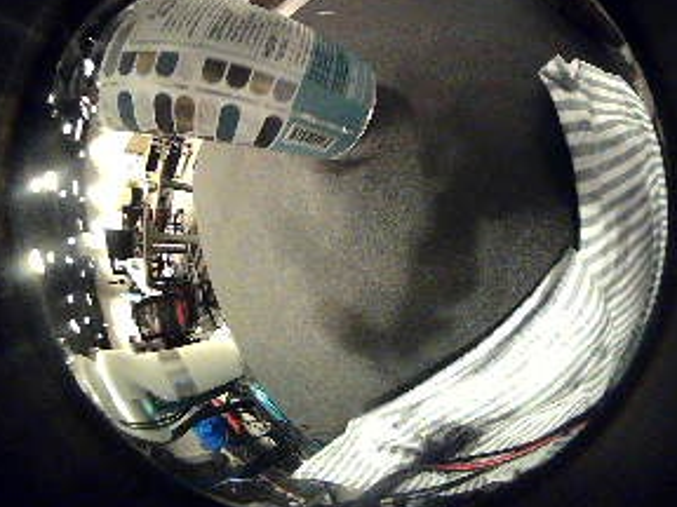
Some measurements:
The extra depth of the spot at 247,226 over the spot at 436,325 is 75 mm.
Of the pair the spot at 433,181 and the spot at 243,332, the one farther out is the spot at 243,332.
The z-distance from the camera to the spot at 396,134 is 86 mm.
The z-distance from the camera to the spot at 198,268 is 2041 mm.
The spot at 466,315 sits 79 mm from the camera.
